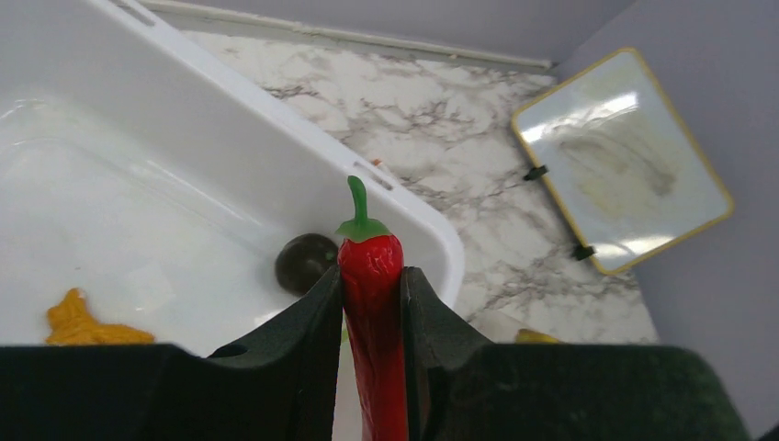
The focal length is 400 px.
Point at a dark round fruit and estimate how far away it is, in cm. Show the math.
Position in the image: (310, 252)
Edge pixels: (280, 284), (326, 238)
Apparent span = √((326 - 280)² + (284 - 238)²) = 65 px
Actual span ≈ 6.1 cm
Distance from the camera = focal length · actual span / apparent span = 400 · 6.1 / 65 = 37.5 cm
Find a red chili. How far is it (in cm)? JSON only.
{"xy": [371, 252], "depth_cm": 13.6}
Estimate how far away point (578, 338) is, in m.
0.589
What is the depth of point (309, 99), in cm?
49.5
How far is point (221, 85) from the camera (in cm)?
29.0
